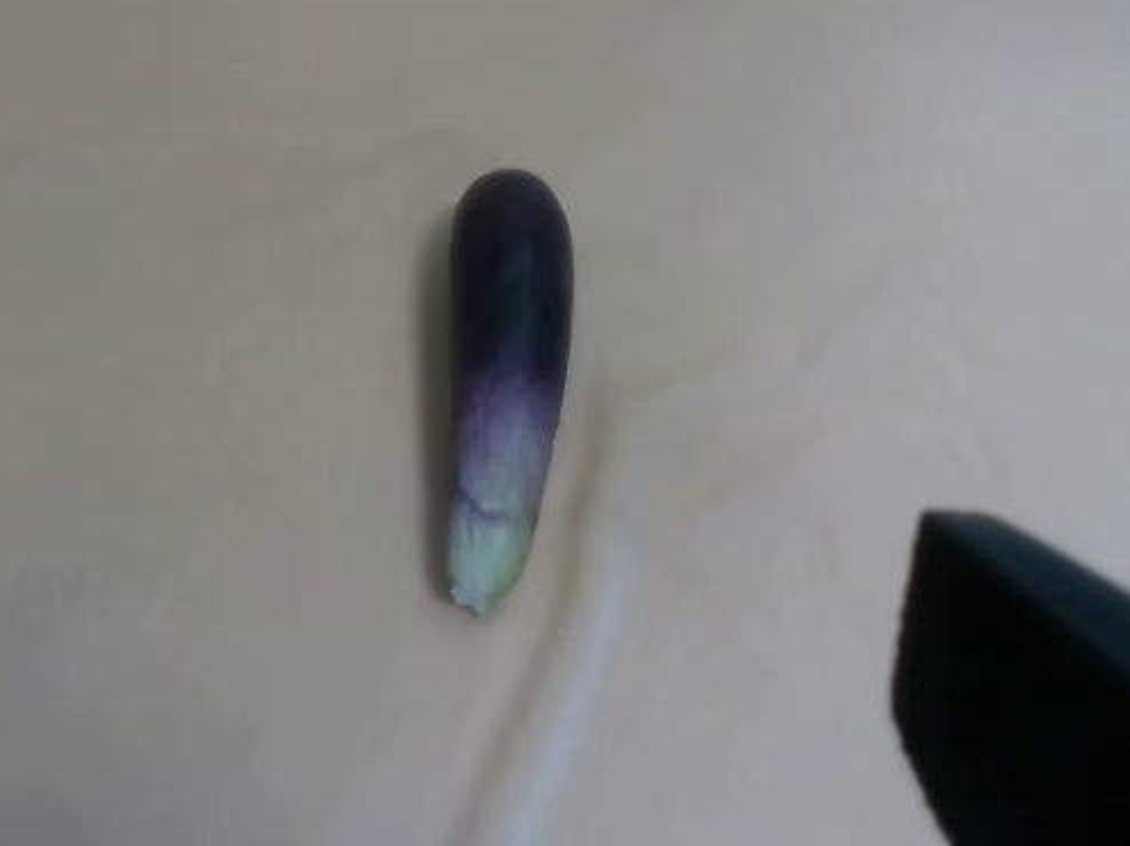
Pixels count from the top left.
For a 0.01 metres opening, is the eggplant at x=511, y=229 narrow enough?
No.
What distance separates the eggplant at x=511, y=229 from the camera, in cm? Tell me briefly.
From the viewpoint of this photo, the eggplant at x=511, y=229 is 45.2 centimetres away.
